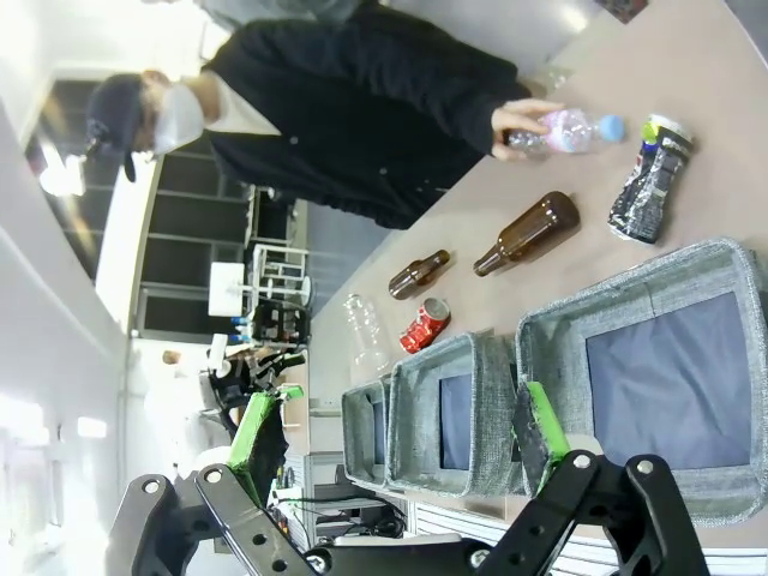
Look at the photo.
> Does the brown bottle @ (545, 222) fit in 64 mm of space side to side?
yep
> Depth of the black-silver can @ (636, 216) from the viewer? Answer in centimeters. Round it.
approx. 38 cm
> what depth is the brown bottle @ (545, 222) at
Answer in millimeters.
approx. 510 mm
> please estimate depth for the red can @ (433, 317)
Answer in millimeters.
approx. 781 mm
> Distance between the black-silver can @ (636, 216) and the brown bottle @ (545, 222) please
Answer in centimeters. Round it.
approx. 14 cm
